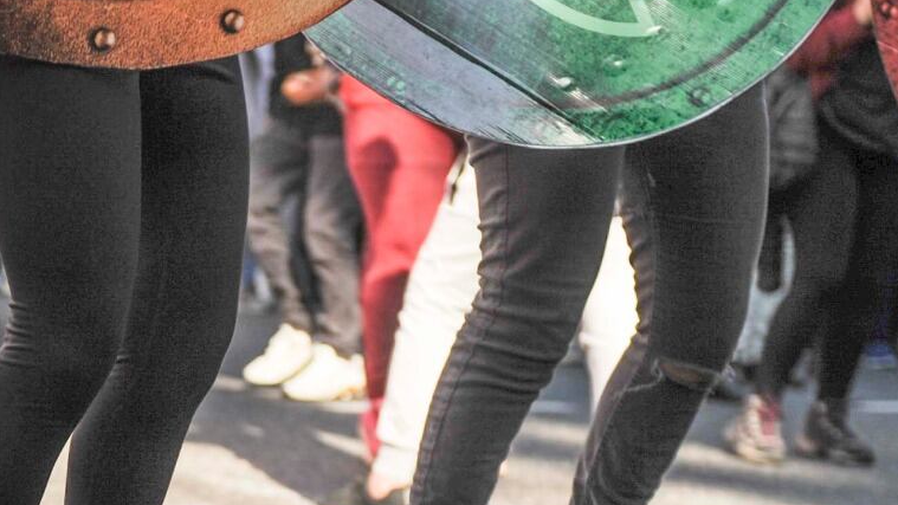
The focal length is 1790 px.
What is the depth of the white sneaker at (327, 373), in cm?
746.1
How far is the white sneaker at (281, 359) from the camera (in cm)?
765.6
